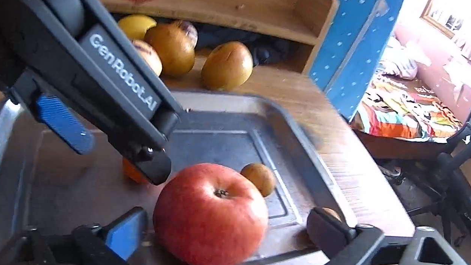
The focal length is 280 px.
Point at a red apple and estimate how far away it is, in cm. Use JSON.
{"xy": [211, 215], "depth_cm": 14.6}
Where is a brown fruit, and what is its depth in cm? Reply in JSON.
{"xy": [227, 66], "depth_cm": 31.0}
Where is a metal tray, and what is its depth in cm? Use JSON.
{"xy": [25, 180], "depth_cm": 17.3}
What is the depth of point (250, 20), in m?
0.376
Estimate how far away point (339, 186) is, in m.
0.268
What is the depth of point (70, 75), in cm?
7.8
